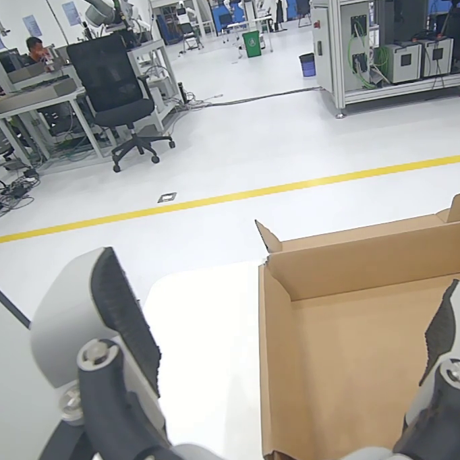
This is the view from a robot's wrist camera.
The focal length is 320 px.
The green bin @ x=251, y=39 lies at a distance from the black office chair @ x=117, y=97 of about 375 centimetres.
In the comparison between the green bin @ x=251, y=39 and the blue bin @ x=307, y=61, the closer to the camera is the blue bin.
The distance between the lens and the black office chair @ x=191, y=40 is 608 centimetres.
